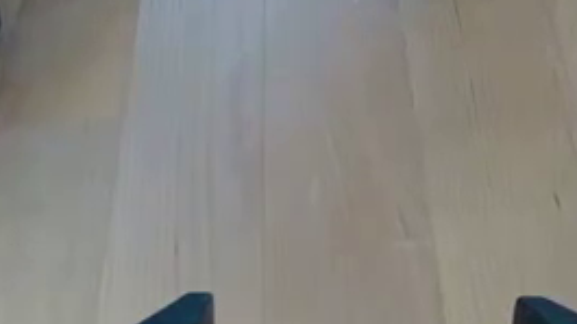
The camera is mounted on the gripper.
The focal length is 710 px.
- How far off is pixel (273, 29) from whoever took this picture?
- 9.6 in
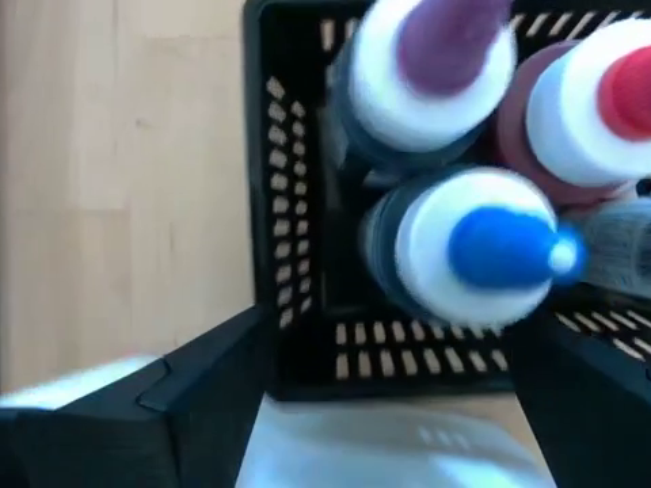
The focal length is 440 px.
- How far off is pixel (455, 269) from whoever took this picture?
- 2.8 in
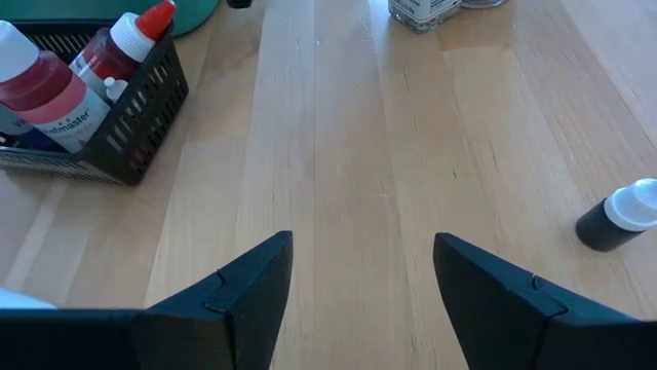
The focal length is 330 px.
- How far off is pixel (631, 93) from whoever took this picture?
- 7.9 in
